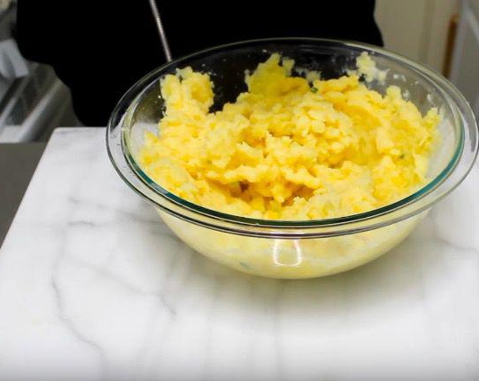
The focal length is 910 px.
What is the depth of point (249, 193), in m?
0.65
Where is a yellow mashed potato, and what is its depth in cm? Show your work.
Pixel: (288, 145)
Edge pixels: (145, 142), (432, 147)
Size in the image = sqrt((432 - 145)**2 + (147 - 142)**2) = 287 px
True size ~ 20.5 cm
Distance = focal length * true size / size in the image = 910 * 20.5 / 287 = 65.0 cm
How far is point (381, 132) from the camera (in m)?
0.65
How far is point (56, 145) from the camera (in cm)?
77.1
